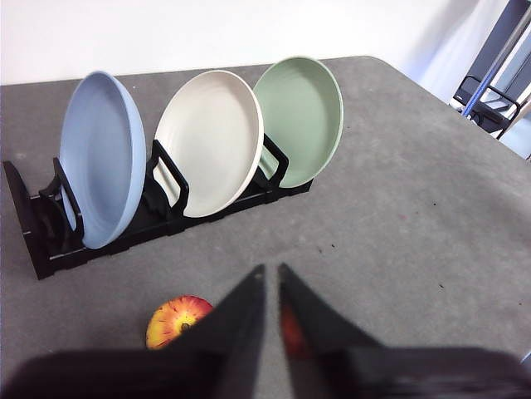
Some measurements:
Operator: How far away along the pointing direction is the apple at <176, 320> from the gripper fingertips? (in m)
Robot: 0.194 meters
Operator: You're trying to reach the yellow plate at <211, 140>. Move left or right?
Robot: left
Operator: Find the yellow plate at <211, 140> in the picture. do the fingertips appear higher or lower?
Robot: lower
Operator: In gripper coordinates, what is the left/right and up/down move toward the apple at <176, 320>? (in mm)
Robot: left by 92 millimeters / down by 164 millimeters
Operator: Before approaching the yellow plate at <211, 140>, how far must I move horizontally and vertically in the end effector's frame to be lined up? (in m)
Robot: left by 0.087 meters / down by 0.038 meters
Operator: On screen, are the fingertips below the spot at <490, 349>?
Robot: no
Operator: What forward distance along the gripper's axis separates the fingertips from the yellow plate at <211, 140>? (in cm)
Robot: 42.6 centimeters
